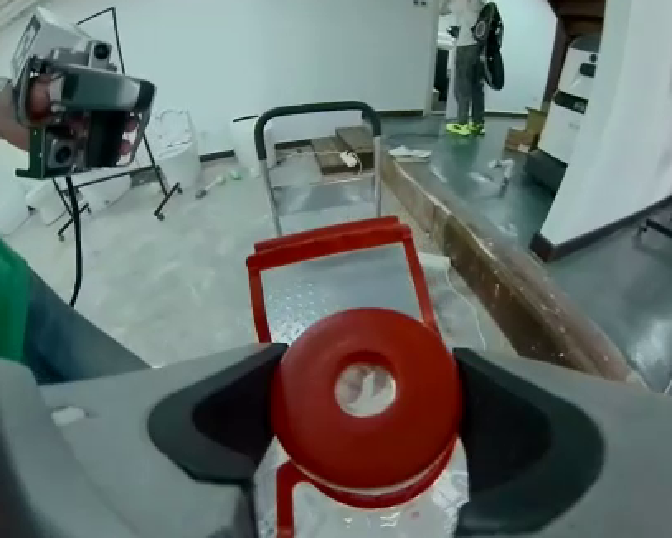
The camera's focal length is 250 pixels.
Depth comparison between the spot at <289, 42> and the spot at <177, 344>: which is farther? Reply in plain English.
The spot at <289, 42> sits farther back.
Guess how far the spot at <177, 42> is from the lens. Reply in plain English.
About 1.84 m from the camera.
What's the range from the camera to the spot at <459, 122>? Reply in plain English.
Close to 2.22 m.
Estimate the distance between the camera and the spot at <274, 180>. Reply in plain English.
Estimated at 2.32 m.
Can you tell how far the spot at <309, 169> is from the camera? Reply in plain English.
Depth: 2.43 m.
